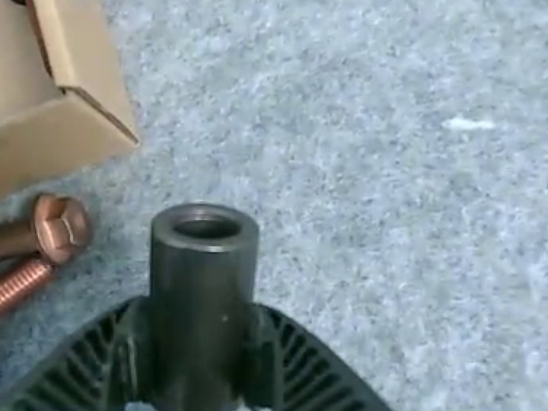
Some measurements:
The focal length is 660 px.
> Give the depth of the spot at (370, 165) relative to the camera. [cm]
19 centimetres.
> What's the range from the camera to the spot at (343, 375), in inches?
4 inches.
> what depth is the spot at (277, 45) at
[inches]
8 inches.
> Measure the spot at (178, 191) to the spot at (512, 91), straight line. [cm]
10 centimetres.
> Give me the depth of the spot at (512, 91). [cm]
19 centimetres.
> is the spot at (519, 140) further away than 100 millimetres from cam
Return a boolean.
True
